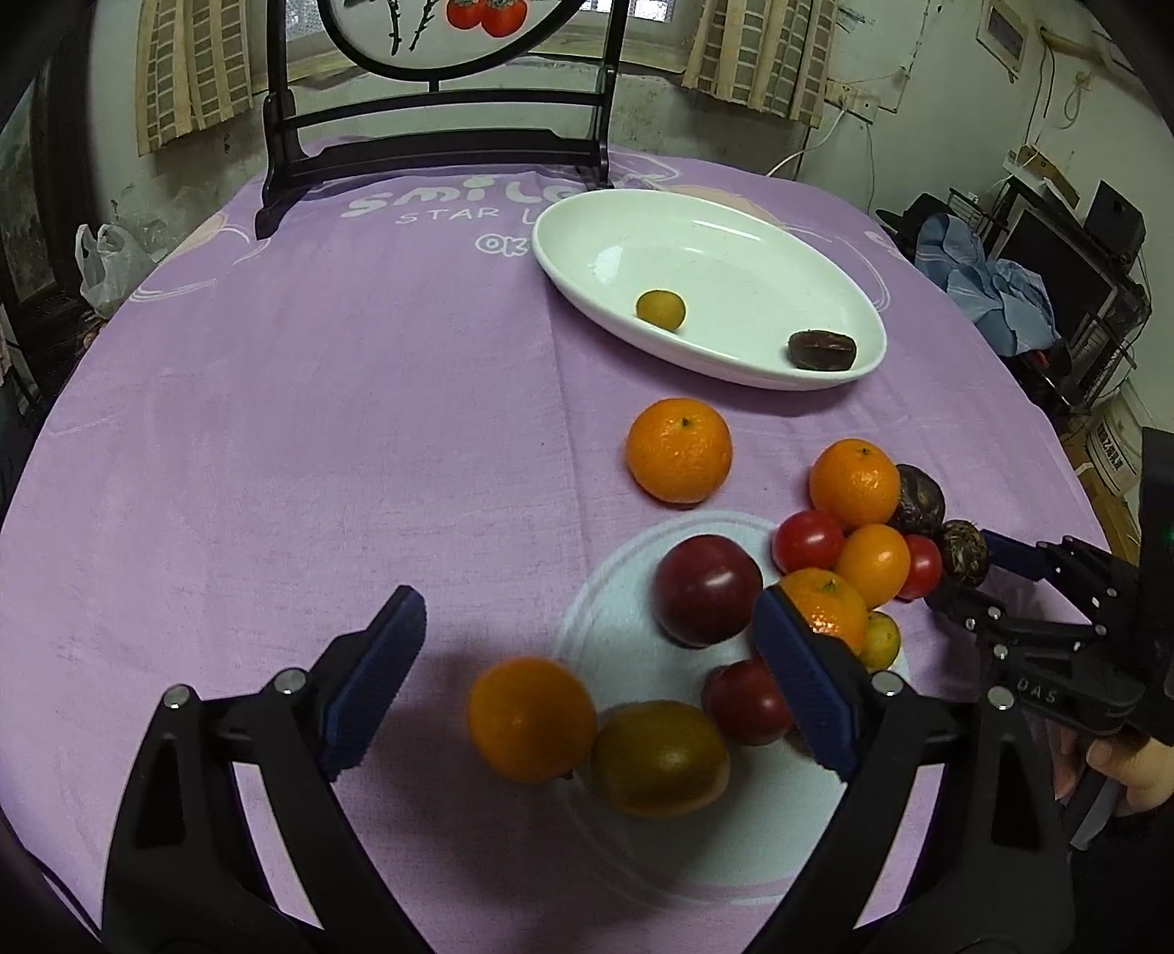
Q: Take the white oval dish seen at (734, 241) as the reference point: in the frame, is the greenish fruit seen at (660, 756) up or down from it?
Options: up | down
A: down
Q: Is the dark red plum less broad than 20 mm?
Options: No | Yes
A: No
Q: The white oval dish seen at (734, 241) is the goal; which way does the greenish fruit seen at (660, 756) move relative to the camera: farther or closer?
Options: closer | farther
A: farther
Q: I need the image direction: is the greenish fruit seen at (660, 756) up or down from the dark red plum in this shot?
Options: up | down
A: down
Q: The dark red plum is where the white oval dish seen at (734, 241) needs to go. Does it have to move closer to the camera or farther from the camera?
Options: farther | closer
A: closer
